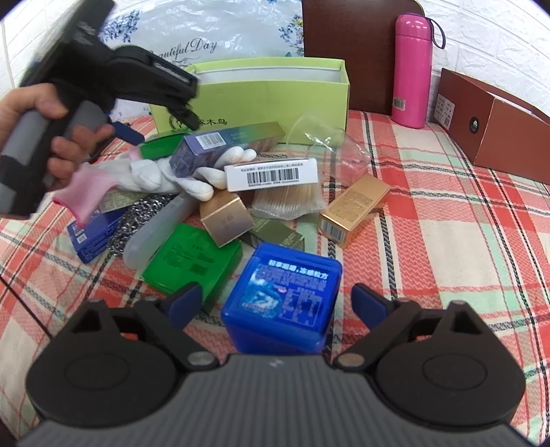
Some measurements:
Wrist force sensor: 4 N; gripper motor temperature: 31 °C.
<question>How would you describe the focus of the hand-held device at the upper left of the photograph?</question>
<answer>The hand-held device at the upper left appears partly blurred.</answer>
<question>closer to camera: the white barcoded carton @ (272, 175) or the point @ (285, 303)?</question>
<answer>the point @ (285, 303)</answer>
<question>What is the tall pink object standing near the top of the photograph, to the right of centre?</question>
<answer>A pink bottle</answer>
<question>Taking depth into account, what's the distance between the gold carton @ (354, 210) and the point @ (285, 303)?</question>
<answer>119 millimetres</answer>
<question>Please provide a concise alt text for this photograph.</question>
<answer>A cluttered assortment of boxes and other items rests on a checked tablecloth, with black gripper fingers in the foreground.</answer>
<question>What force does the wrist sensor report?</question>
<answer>4 N</answer>
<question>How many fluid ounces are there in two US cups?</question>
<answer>Two US cups contain 16 US fluid ounces.</answer>
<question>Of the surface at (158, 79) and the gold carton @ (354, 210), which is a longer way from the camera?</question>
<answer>the gold carton @ (354, 210)</answer>
